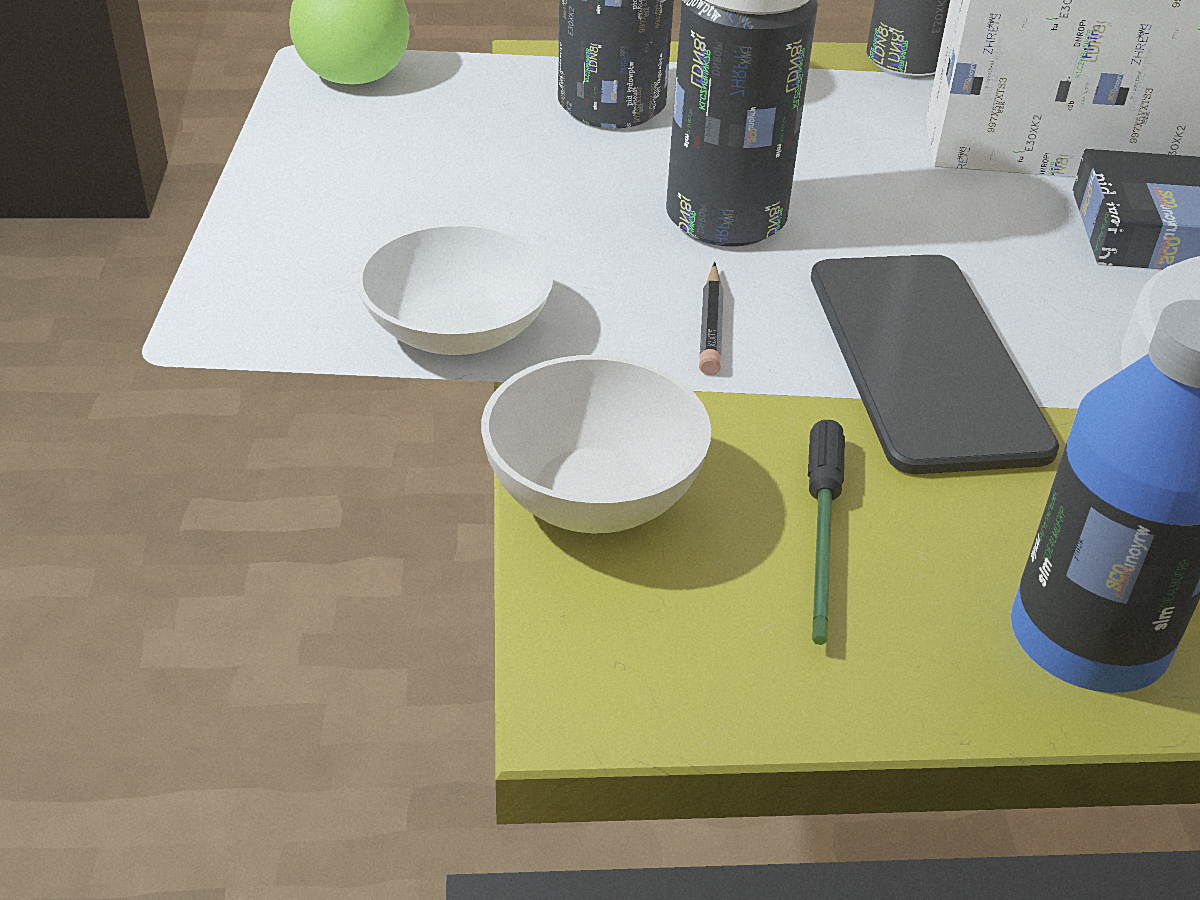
[INFO] the bowl @ (595, 441) range from camera: 59.8 centimetres
[INFO] the spot at (1151, 572) vs the pencil @ (711, 324) nearer: the spot at (1151, 572)
[INFO] the phone @ (930, 366) depth value: 64.2 centimetres
[INFO] range to the screwdriver @ (824, 492): 57.3 centimetres
[INFO] camera-to-spot at (1117, 440) distance: 45.6 centimetres
[INFO] extra depth of the spot at (187, 398) over the spot at (814, 265): 129.9 centimetres
